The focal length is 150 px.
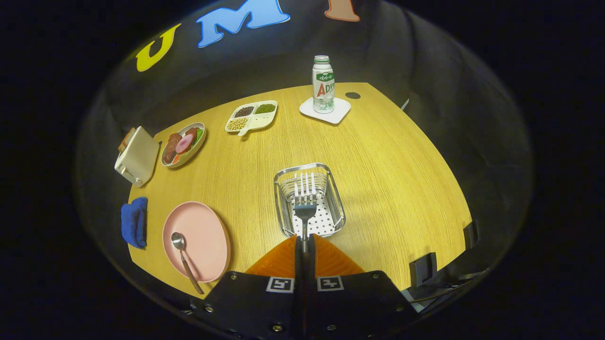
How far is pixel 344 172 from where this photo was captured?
29.8 centimetres

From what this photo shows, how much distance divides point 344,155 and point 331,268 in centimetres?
27.2

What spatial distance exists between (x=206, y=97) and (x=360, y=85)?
68.5 cm

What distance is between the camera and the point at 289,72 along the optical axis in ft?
1.59

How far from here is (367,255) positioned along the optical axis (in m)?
0.21

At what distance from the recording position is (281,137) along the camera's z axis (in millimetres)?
369

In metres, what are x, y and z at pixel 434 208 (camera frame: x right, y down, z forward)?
(0.264, 0.077, 0.234)

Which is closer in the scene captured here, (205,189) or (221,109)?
(205,189)

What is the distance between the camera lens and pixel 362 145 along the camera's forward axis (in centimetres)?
33.3

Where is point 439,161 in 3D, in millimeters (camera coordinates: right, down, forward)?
(346, -45, 293)

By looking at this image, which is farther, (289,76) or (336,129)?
(289,76)

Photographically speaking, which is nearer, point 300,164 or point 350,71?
point 300,164

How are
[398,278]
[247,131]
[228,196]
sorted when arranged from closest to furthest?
[398,278]
[228,196]
[247,131]

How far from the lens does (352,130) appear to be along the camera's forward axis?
36.3 centimetres

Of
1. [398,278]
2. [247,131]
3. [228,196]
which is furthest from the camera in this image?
[247,131]

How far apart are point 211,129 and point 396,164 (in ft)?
1.85

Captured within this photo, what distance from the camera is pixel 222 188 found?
29.8 centimetres

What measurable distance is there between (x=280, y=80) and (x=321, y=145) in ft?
1.43

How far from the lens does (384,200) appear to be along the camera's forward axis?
0.846 feet

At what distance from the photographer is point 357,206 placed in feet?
0.84

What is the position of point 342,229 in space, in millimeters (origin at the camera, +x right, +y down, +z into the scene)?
(60, 101, 238)

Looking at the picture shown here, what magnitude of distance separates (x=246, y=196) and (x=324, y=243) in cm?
20.9

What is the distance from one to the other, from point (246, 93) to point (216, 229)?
0.62 m
